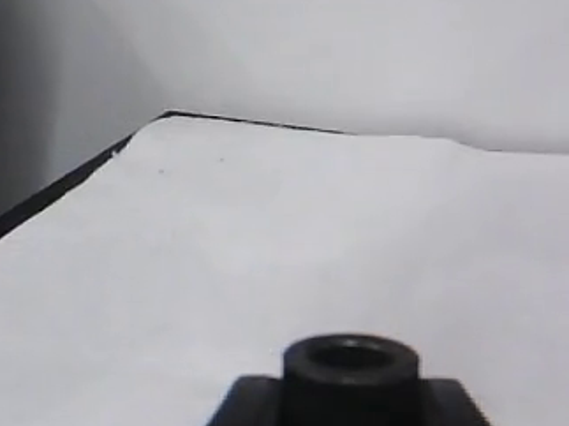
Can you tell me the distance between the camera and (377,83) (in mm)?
764

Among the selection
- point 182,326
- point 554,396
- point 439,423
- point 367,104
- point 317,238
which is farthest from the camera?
point 367,104

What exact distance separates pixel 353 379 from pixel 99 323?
0.46 metres

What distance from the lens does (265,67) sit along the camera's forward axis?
2.598 feet

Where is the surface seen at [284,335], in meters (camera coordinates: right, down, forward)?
(0.000, 0.073, 0.522)

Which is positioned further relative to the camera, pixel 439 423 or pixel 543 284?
pixel 543 284

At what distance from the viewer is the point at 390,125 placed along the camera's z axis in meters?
0.78

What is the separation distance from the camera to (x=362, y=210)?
0.67 m

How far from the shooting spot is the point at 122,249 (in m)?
0.63

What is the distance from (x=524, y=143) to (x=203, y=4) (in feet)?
1.02

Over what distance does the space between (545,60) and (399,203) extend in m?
0.17

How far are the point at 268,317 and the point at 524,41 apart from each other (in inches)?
13.12

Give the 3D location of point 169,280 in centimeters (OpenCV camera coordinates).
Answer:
(-7.6, 4.5, 58.7)

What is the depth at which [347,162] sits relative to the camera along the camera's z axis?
2.486ft

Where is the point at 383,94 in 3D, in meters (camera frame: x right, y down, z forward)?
(0.088, -0.106, 0.768)

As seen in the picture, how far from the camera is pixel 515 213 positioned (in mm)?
654

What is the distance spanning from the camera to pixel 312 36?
29.98 inches

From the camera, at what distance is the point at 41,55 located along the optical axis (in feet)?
2.84

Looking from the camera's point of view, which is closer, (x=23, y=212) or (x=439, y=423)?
(x=439, y=423)

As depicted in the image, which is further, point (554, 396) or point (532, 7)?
point (532, 7)

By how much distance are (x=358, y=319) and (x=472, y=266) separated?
102 mm

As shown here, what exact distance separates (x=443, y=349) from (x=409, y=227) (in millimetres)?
154

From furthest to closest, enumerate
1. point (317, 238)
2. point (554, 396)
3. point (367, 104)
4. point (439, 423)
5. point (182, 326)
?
1. point (367, 104)
2. point (317, 238)
3. point (182, 326)
4. point (554, 396)
5. point (439, 423)
